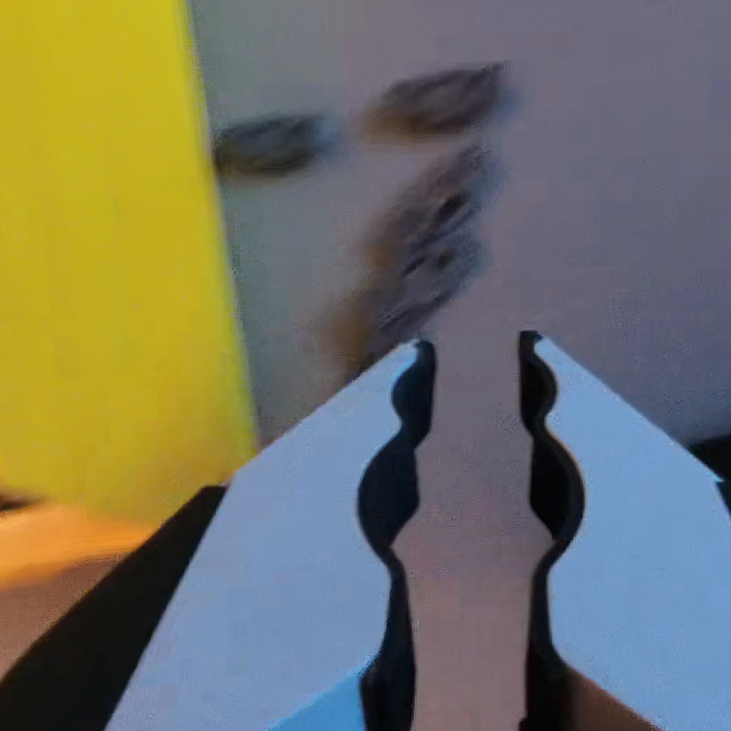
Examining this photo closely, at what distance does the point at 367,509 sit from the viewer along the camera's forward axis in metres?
0.094

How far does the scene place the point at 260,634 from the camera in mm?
76

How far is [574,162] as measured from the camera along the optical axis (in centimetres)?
19.9

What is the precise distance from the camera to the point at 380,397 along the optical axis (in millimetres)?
114

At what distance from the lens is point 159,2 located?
0.823ft

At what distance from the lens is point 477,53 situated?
21.7 cm

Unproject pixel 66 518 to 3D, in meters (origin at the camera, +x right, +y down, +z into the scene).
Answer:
(-0.070, 0.038, 0.186)

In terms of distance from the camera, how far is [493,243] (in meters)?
0.207

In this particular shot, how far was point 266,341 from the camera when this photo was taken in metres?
0.238

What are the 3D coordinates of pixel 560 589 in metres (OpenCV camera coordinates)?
(0.022, 0.025, 0.075)

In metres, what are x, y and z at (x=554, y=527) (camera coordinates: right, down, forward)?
(0.029, 0.025, 0.103)

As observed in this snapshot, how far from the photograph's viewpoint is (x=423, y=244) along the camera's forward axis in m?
0.210
